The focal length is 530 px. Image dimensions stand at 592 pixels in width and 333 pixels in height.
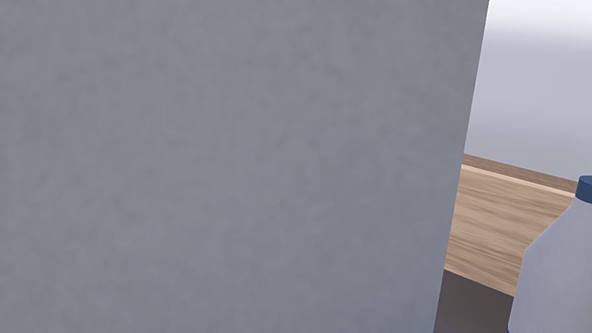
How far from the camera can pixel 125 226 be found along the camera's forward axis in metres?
0.322

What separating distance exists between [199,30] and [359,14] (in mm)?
113

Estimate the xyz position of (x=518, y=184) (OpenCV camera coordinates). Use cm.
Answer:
(33.9, 2.7, 81.0)

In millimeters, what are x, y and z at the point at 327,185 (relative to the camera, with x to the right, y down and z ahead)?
(23, 14, 388)

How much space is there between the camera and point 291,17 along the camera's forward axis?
332 mm

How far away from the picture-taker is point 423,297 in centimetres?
48.4

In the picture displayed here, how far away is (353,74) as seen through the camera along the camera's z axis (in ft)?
1.211

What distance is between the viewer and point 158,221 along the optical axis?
0.331m

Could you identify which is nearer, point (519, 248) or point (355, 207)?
point (355, 207)

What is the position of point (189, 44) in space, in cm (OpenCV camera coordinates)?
(-6.1, -7.0, 30.6)

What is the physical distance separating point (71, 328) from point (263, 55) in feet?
0.674

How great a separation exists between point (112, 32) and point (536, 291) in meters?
0.394

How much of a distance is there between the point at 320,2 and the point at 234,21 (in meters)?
0.060

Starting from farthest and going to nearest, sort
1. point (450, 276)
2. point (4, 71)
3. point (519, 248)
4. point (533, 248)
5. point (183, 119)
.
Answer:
1. point (450, 276)
2. point (519, 248)
3. point (533, 248)
4. point (183, 119)
5. point (4, 71)

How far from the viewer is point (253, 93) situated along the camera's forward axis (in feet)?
1.102

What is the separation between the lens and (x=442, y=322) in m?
0.774

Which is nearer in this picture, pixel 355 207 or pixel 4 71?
pixel 4 71

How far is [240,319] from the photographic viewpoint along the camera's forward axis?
387 mm

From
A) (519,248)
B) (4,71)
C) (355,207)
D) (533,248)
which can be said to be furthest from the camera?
(519,248)

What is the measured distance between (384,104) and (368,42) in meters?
0.049

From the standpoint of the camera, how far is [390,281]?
17.92 inches

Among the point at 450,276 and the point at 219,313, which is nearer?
the point at 219,313

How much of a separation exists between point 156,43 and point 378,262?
9.98 inches
